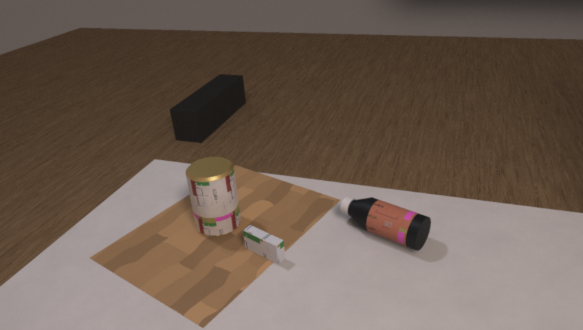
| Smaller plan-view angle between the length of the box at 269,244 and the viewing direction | 50 deg |
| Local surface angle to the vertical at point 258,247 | 0 deg |
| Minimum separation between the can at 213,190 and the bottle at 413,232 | 16 centimetres |
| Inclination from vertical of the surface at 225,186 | 0 deg |
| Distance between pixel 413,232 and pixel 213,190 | 30 centimetres |
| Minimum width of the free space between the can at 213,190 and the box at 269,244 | 4 centimetres |
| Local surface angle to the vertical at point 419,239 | 1 deg |
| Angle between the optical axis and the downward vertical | 61 deg |
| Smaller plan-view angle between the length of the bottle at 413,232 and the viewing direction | 50 deg |
